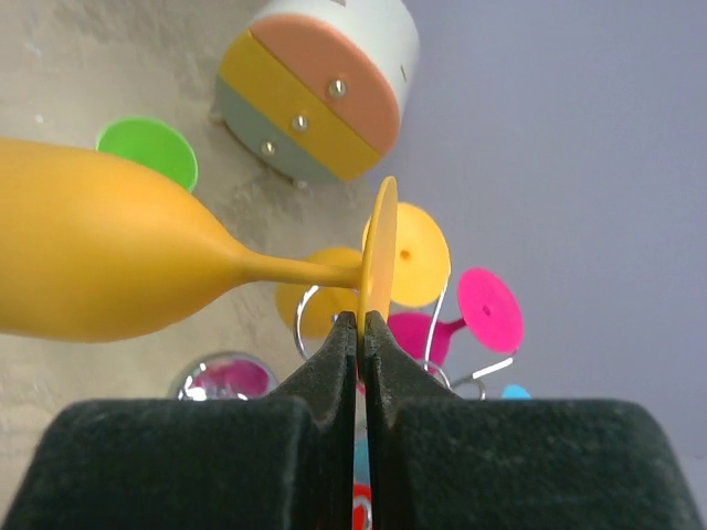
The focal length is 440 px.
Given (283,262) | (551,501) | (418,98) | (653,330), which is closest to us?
(551,501)

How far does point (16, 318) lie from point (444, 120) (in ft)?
2.157

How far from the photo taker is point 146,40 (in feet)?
1.919

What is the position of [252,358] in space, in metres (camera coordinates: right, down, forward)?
(-0.138, 0.111, 0.550)

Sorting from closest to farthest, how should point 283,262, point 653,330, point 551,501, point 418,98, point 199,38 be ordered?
point 551,501
point 283,262
point 653,330
point 199,38
point 418,98

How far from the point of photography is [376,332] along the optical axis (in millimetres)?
119

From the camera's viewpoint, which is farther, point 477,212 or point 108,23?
point 477,212

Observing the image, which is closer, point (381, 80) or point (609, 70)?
point (381, 80)

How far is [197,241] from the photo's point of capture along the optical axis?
0.516 ft

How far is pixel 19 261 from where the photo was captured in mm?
140

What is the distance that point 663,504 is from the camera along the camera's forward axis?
0.029m

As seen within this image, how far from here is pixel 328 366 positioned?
9.6 cm

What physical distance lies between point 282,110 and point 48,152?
0.425 metres

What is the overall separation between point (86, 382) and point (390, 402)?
47.6cm

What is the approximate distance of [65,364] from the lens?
0.433 m

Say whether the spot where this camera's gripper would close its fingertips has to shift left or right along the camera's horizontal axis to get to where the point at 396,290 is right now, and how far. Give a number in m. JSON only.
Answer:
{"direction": "right", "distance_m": 0.025}

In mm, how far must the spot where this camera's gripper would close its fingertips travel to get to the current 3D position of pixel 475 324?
216

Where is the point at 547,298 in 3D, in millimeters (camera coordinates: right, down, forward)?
(294, 44, 682)

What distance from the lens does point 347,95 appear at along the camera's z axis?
512mm

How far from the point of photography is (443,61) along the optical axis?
66.9 cm

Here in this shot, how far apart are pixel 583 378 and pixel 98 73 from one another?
0.810 metres

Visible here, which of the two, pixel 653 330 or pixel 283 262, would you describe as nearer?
pixel 283 262

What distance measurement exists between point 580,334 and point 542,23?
447mm

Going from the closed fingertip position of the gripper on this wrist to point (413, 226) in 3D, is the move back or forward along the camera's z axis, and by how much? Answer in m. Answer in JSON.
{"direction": "forward", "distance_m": 0.165}

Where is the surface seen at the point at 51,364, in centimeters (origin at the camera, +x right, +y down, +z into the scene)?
(-30.8, 9.3, 42.5)

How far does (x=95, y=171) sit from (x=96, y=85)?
47.9 cm

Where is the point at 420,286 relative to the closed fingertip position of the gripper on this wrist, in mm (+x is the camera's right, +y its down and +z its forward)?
(43, -5, 155)
